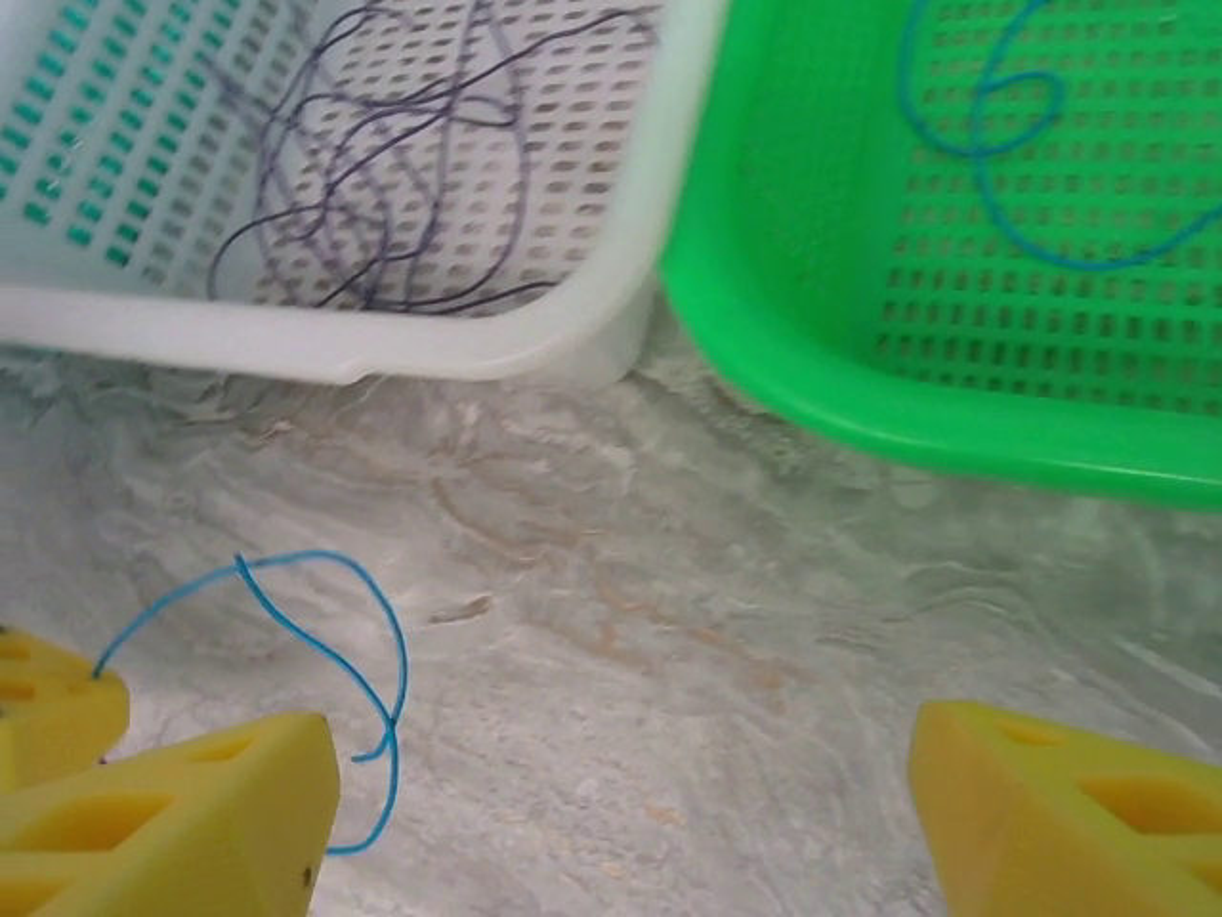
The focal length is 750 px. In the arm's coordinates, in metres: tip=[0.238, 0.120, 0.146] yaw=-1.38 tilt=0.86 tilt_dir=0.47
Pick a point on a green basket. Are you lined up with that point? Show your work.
Green basket: at (842, 276)
Where the gripper would land if lowered vertically: (764, 745)
Error right in the image ~ 0.040 m
Error up in the image ~ 0.135 m
Image right, in the arm's axes = (cos(yaw), sin(yaw)) = (cos(-1.38), sin(-1.38)) = (0.190, -0.982)
Image up, in the arm's axes = (-sin(yaw), cos(yaw)) = (0.982, 0.190)
Move = error right * image right + error up * image up = 0.040 * (0.190, -0.982) + 0.135 * (0.982, 0.190) = (0.140, -0.014) m
Goal = tip + move = (0.238, 0.120) + (0.140, -0.014) = (0.378, 0.106) m
Length of the move = sqrt(0.140**2 + (-0.014)**2) = 0.141 m
Lined up (within 0.02 m)? 0.141 >= 0.02, so no
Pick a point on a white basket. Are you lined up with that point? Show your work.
White basket: at (125, 161)
Where the gripper would land if lowered vertically: (764, 745)
Error right in the image ~ -0.214 m
Error up in the image ~ 0.215 m
Image right, in the arm's axes = (cos(yaw), sin(yaw)) = (cos(-1.38), sin(-1.38)) = (0.190, -0.982)
Image up, in the arm's axes = (-sin(yaw), cos(yaw)) = (0.982, 0.190)
Move = error right * image right + error up * image up = -0.214 * (0.190, -0.982) + 0.215 * (0.982, 0.190) = (0.170, 0.251) m
Goal = tip + move = (0.238, 0.120) + (0.170, 0.251) = (0.408, 0.371) m
Length of the move = sqrt(0.170**2 + 0.251**2) = 0.303 m
Lined up (within 0.02 m)? 0.303 >= 0.02, so no
